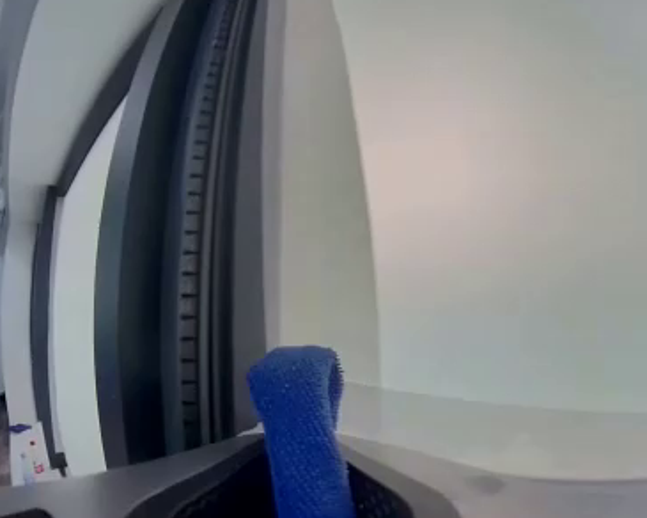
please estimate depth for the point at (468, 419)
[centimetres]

Roughly 13.3 centimetres

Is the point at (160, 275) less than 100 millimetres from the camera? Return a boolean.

False

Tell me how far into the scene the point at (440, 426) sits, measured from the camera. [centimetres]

Roughly 14.0 centimetres

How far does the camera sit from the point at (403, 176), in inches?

Roughly 7.3 inches

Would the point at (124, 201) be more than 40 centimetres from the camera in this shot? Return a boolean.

False

